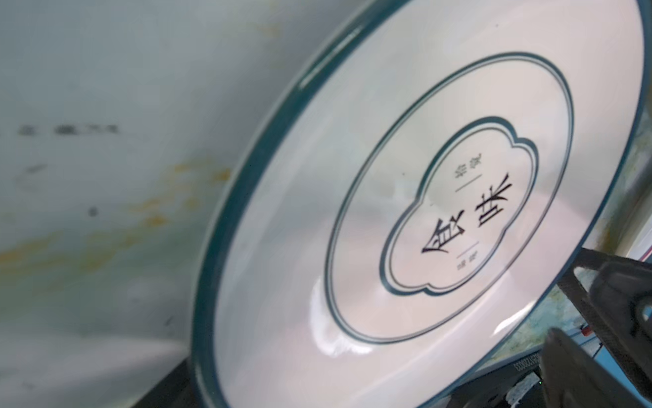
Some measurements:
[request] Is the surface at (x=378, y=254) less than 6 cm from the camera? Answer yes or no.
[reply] no
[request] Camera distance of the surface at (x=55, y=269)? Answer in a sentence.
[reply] The depth is 7.7 cm.
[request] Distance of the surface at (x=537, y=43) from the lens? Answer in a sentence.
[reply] Its depth is about 8.6 cm.
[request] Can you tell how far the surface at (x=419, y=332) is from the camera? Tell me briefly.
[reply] Around 15.1 cm.
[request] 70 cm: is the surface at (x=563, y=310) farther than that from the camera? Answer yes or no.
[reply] no
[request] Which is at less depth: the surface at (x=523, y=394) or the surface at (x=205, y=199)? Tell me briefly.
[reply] The surface at (x=205, y=199), it seems.
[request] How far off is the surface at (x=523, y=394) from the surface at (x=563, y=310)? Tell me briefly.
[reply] About 7.7 cm.
